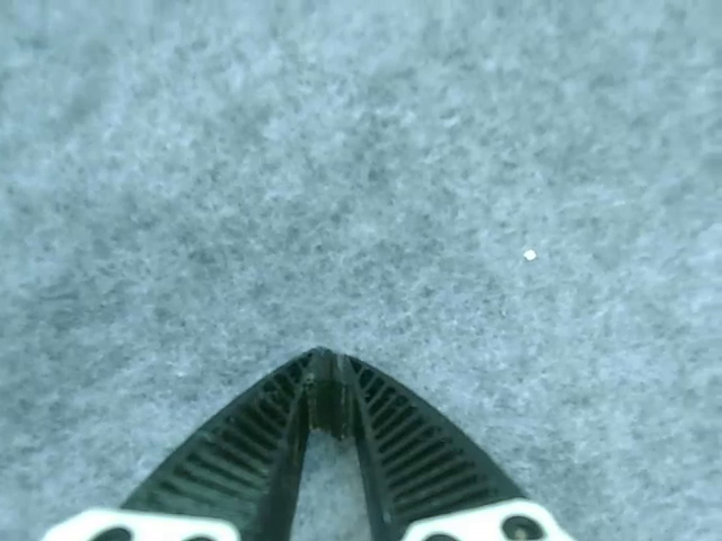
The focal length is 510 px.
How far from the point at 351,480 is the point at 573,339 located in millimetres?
62

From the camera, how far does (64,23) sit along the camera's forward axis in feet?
0.36

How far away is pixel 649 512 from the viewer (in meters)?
0.12

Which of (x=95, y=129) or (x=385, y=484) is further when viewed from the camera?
(x=95, y=129)

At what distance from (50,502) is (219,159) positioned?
3.74 inches

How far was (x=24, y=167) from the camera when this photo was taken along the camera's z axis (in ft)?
0.37

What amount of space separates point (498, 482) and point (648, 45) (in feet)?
0.31

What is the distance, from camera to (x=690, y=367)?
4.69 inches

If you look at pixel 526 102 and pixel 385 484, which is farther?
pixel 526 102

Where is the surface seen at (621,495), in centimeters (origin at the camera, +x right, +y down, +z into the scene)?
(5.9, 5.3, 12.1)

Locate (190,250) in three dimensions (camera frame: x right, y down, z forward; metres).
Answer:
(-0.041, -0.004, 0.115)

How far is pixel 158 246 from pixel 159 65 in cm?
3.9

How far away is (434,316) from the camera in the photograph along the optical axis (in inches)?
4.64

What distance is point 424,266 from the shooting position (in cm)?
11.5

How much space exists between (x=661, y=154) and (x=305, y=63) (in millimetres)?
80

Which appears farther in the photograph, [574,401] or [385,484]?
[574,401]

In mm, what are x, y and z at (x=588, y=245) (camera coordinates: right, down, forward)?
(48, -6, 115)

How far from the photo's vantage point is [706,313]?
0.12 m

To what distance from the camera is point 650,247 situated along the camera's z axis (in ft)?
0.38

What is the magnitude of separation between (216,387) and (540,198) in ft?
0.28

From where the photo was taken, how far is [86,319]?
118 millimetres
